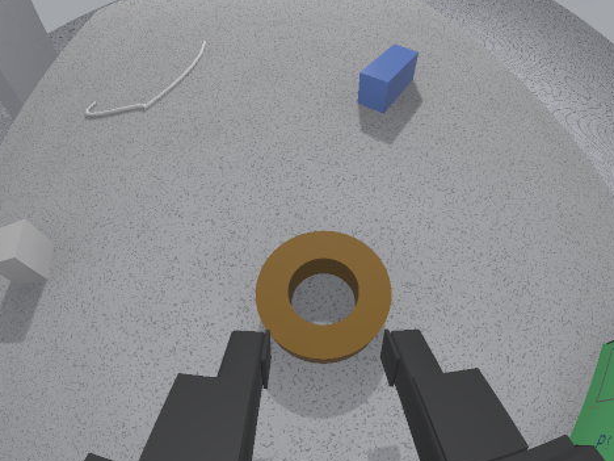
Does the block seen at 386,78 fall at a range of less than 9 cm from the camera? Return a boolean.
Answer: false
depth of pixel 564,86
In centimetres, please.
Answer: 137.9
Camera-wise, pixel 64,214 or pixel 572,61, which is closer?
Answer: pixel 64,214
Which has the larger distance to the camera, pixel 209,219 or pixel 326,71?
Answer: pixel 326,71
